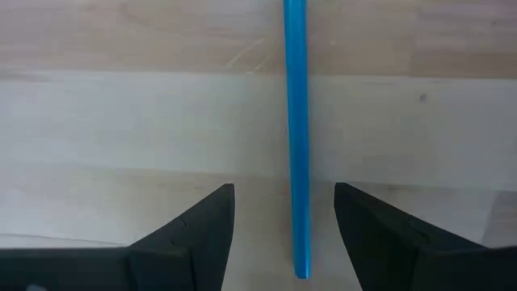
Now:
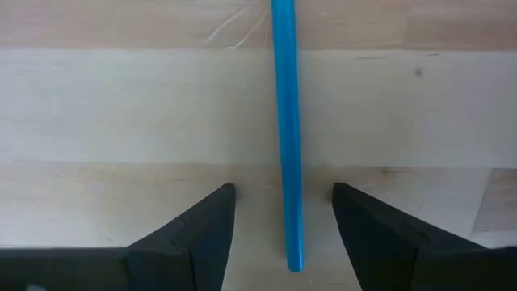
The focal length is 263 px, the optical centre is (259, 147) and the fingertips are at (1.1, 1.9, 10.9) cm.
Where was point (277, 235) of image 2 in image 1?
[286, 243]
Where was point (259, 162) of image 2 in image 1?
[271, 173]
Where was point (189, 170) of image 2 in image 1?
[208, 178]
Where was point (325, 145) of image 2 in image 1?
[333, 161]
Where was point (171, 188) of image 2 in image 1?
[190, 194]
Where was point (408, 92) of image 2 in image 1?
[413, 115]
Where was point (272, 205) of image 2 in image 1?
[281, 214]
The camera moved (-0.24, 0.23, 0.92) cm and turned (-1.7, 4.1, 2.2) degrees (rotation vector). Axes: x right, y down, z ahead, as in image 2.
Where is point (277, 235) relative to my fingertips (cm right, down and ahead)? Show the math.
Match in image 1: (286, 243)
Lens distortion: small
With the camera's turn undone = (286, 243) rotated by (1.7, -4.1, -2.2) degrees = (270, 233)
Shift in x = 270 - 277 = -7 px, too small to triangulate
Depth ≈ 11.0 cm
Right of the camera = (x - centre x) · depth / focal length = (277 - 259) · 11.0 / 263 = 0.8 cm
Down from the camera = (y - centre y) · depth / focal length = (235 - 147) · 11.0 / 263 = 3.7 cm
Offset = (right, down, depth) - fingertips = (0.8, 3.7, 11.0) - (1.1, 1.9, 10.9) = (-0.3, 1.8, 0.1) cm
Would the fingertips close on that exact spot? maybe
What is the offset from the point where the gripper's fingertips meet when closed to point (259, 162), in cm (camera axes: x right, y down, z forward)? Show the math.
Match in image 1: (271, 173)
Lens distortion: small
With the camera's turn undone = (271, 173) rotated by (1.7, -4.1, -2.2) degrees = (253, 165)
Shift in x = 253 - 259 = -6 px, too small to triangulate
Depth ≈ 9.9 cm
Right of the camera = (x - centre x) · depth / focal length = (259 - 259) · 9.9 / 263 = 0.0 cm
Down from the camera = (y - centre y) · depth / focal length = (162 - 147) · 9.9 / 263 = 0.6 cm
Offset = (right, down, depth) - fingertips = (0.0, 0.6, 9.9) - (1.1, 1.9, 10.9) = (-1.1, -1.3, -1.0) cm
Would the fingertips close on that exact spot? maybe
